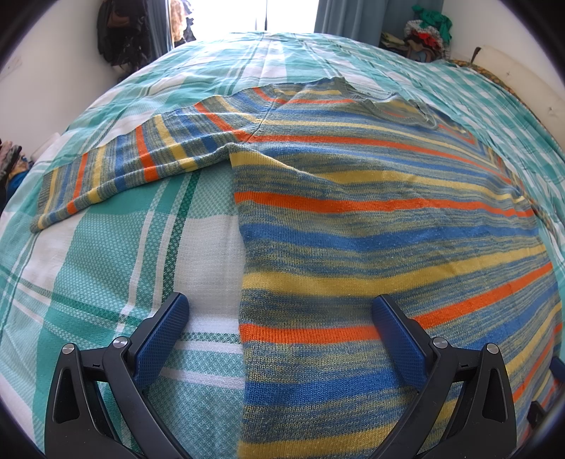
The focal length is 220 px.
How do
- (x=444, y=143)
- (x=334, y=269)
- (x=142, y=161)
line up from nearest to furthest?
(x=334, y=269)
(x=142, y=161)
(x=444, y=143)

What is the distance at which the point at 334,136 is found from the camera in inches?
6.94

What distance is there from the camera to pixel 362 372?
0.07 m

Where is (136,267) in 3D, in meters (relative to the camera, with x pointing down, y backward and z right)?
(0.018, -0.101, -0.079)

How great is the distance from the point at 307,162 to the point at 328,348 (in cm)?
12.1

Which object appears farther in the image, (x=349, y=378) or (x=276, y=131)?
(x=276, y=131)

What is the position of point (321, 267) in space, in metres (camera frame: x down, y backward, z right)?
(0.016, -0.104, 0.020)

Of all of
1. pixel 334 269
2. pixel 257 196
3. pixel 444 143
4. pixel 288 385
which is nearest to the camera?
pixel 288 385

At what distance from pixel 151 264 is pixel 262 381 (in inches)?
3.21

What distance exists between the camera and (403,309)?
0.293 ft

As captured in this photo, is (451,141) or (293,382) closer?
(293,382)

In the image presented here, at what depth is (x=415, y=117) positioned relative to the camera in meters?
0.22

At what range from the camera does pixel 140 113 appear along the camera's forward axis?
0.22 meters

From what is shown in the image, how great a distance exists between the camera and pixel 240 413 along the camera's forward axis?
0.06 m

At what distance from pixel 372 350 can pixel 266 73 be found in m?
0.38

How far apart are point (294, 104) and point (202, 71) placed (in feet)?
0.82

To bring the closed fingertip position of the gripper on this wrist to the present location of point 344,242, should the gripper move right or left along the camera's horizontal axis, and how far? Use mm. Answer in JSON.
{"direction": "right", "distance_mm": 35}

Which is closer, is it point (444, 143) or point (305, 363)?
point (305, 363)

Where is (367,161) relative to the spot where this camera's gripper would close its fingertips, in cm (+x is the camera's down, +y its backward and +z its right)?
(-9.0, -1.9, 6.6)

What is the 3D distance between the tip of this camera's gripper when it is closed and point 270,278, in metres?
0.04

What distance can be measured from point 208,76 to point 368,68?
395 millimetres

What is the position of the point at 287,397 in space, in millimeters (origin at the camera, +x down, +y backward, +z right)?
(62, -66, 3)

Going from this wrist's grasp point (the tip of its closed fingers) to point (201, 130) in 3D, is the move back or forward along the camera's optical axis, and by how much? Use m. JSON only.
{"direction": "forward", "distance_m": 0.051}

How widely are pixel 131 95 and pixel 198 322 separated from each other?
1.418 feet

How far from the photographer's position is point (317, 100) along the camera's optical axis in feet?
0.73

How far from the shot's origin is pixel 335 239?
116 mm

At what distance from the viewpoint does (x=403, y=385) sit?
6.7 centimetres
